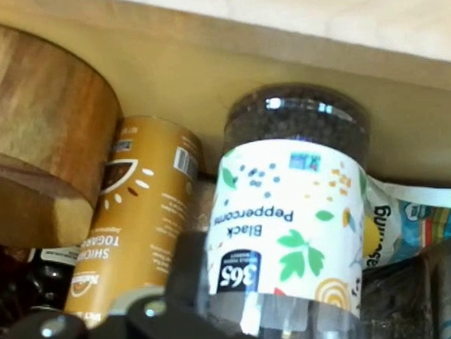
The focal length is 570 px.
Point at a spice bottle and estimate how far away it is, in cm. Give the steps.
Position in the image: (284, 236)
Opposite edges: (209, 228), (362, 231)
Size in pixels = sqrt((362 - 209)**2 + (231 - 228)**2) = 153 px
Actual size ~ 6.2 cm
Depth = focal length * actual size / size in pixels = 570 * 6.2 / 153 = 23.1 cm
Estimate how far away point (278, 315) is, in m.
0.202
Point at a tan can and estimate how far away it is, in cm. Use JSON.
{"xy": [156, 157], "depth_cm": 27.5}
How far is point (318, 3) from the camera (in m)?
0.211
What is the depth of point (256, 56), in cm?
22.7
